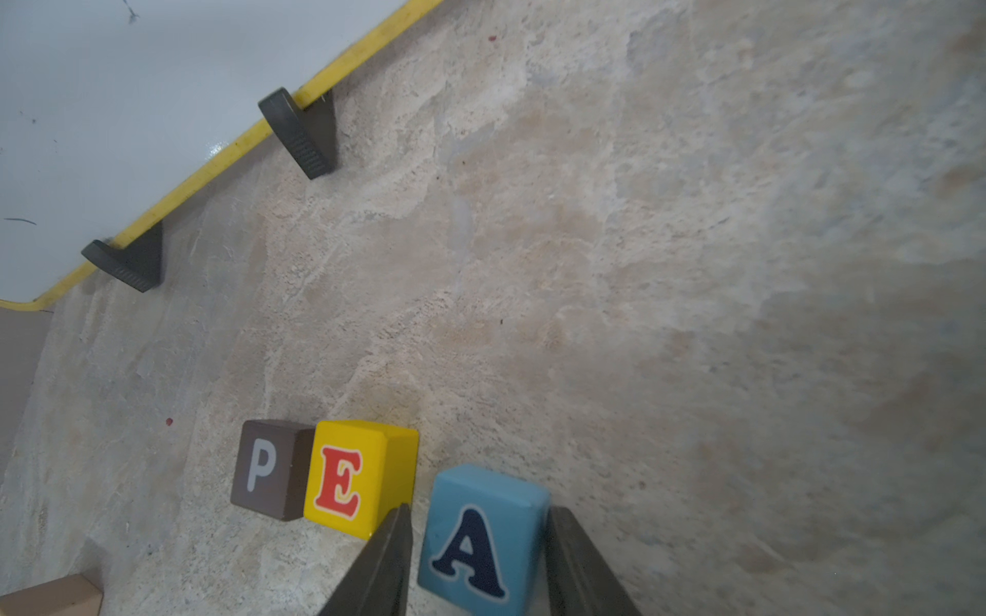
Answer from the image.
left shift needed to align gripper with the cube seen at column 275, row 443?
A) No
B) Yes
Answer: B)
Hey, is the block seen at column 484, row 533 within 2 centimeters of your fingertips right now?
A) Yes
B) No
Answer: A)
What's the approach-axis offset to the cube seen at column 275, row 443 from the fingertips?
A) 3.5 centimeters
B) 5.3 centimeters
C) 7.9 centimeters
Answer: A)
